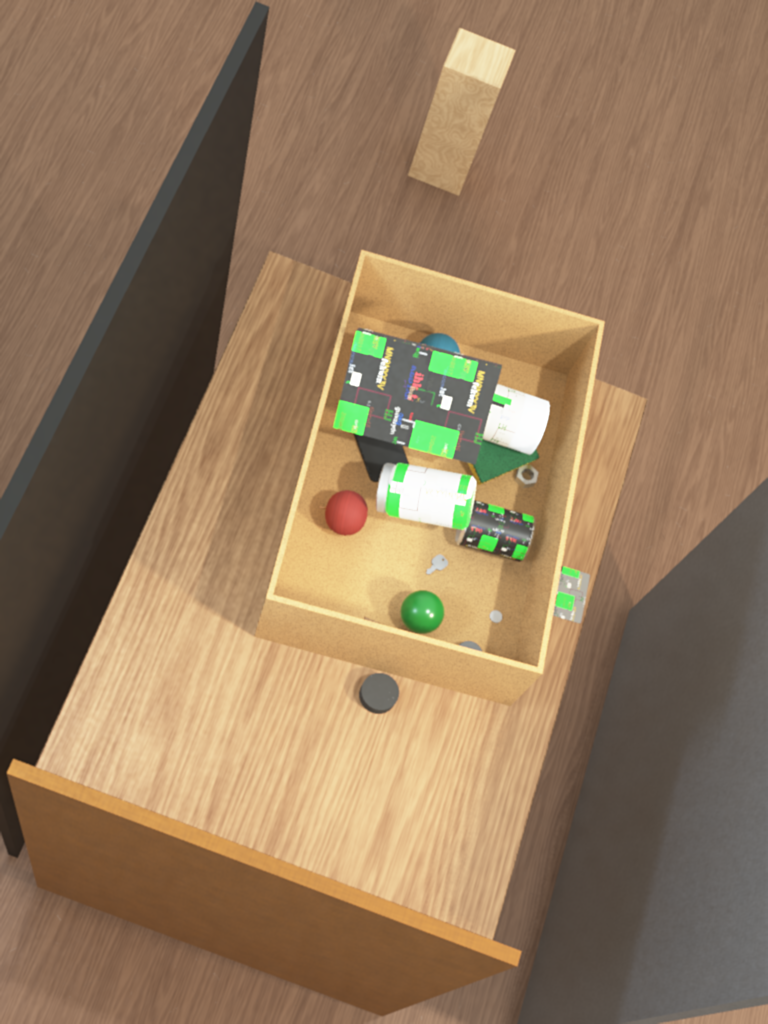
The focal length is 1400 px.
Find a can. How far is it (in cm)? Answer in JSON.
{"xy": [498, 531], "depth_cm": 215.0}
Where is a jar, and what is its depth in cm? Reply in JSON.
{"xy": [426, 495], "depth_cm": 208.1}
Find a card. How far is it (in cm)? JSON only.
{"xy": [571, 594], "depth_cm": 221.1}
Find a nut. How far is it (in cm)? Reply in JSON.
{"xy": [526, 482], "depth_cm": 225.3}
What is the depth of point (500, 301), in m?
2.221
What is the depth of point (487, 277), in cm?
342.6
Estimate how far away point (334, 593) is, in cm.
213.6
